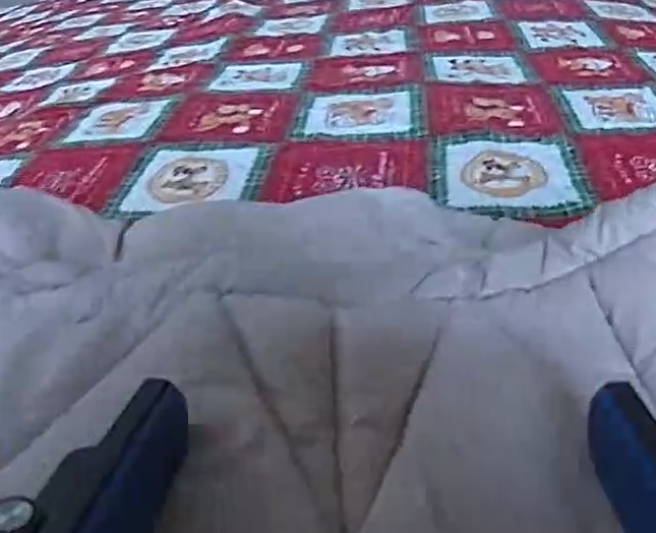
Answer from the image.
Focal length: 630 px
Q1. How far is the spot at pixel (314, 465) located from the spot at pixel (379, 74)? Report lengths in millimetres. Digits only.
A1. 445

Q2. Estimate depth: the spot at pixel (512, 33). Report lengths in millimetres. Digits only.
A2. 584

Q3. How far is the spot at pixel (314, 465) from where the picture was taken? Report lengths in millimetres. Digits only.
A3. 129

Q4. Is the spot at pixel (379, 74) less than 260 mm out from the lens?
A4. no

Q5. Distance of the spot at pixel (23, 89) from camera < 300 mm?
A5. no

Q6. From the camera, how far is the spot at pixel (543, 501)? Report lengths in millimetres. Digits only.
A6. 110

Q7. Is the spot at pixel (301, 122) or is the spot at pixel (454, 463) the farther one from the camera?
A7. spot at pixel (301, 122)

